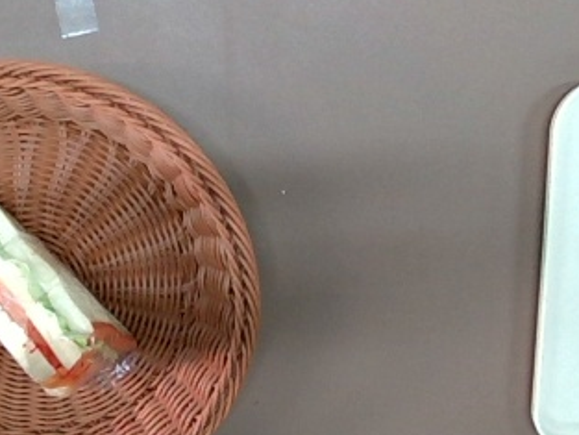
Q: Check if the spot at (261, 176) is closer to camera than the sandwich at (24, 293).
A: no
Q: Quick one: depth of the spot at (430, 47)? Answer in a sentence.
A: I'd estimate 0.477 m.
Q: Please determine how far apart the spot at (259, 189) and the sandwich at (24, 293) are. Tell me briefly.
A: Just about 0.172 m.
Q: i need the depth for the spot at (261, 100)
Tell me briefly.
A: Estimated at 0.470 m.
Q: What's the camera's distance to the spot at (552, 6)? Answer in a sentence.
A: The spot at (552, 6) sits about 0.481 m away.
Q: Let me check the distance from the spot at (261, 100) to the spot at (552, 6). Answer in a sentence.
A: It's about 0.191 m.
